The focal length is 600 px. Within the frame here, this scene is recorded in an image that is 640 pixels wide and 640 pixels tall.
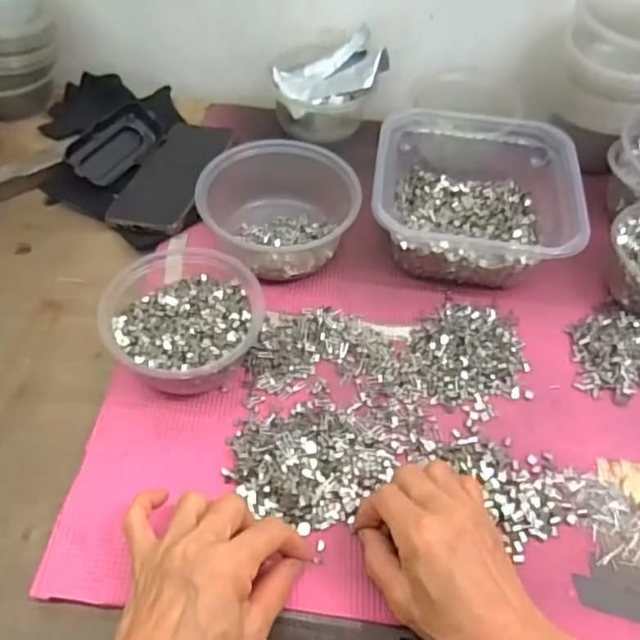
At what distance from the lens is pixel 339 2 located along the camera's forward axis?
25.53 inches

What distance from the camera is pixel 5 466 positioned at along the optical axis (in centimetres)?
42.8

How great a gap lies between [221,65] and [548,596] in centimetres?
62.3

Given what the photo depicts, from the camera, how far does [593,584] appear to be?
38.3cm

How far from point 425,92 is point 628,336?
31.4cm

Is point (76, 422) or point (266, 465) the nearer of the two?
point (266, 465)

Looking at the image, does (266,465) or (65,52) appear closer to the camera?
(266,465)

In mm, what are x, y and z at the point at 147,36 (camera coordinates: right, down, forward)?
(-193, -317, 669)

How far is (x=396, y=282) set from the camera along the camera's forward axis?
531 millimetres

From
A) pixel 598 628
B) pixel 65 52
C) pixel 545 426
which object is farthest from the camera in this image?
pixel 65 52

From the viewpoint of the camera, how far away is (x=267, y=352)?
0.473 metres

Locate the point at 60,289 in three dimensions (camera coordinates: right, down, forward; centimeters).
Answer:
(-22.6, -2.7, 52.1)

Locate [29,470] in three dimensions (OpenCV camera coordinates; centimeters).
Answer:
(-20.8, 10.8, 42.8)

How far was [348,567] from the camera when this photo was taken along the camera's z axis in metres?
0.383

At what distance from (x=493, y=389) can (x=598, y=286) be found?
154 mm

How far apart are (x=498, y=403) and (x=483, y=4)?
1.399ft

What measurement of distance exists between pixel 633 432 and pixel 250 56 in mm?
551

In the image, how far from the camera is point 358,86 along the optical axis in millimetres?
604

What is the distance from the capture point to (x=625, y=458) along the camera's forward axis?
1.441ft

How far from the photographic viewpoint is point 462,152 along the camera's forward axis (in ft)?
2.115

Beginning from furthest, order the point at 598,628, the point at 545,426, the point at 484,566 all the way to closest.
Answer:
the point at 545,426 → the point at 598,628 → the point at 484,566

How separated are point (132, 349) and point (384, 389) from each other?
18.9 centimetres

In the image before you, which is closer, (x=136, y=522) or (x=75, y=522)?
(x=136, y=522)
